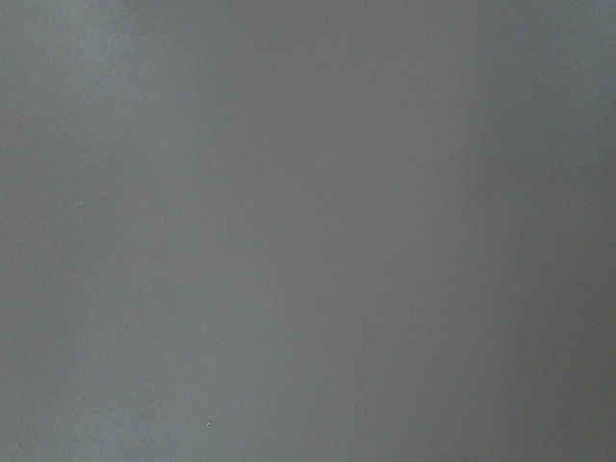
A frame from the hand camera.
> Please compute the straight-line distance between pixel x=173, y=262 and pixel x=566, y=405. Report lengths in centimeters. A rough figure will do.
About 32 centimeters.
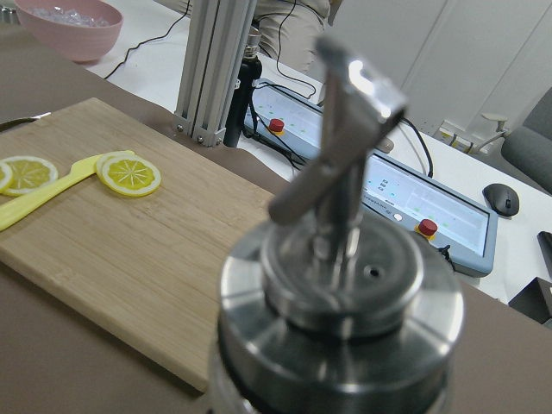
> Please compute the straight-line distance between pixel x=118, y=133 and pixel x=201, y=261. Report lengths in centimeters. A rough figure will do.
About 21 centimeters.
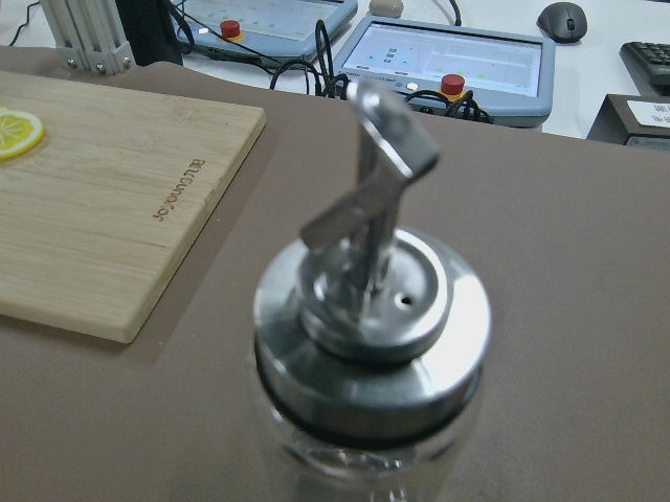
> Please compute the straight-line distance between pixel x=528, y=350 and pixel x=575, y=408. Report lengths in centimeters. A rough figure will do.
About 4 centimeters.
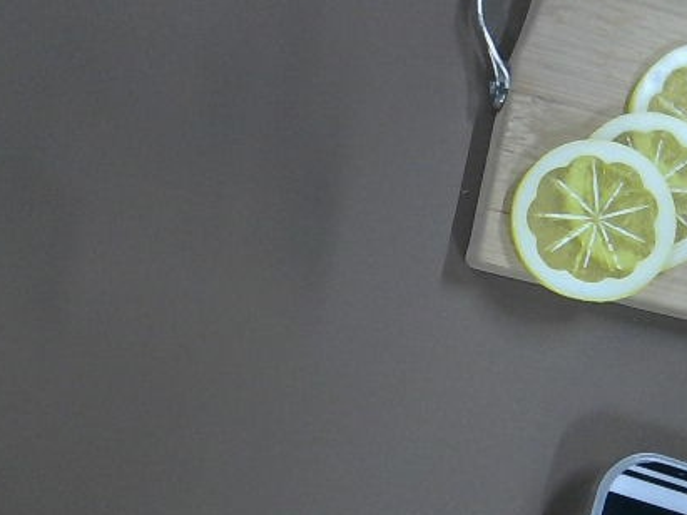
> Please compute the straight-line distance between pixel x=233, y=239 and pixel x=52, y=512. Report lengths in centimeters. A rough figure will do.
About 12 centimeters.
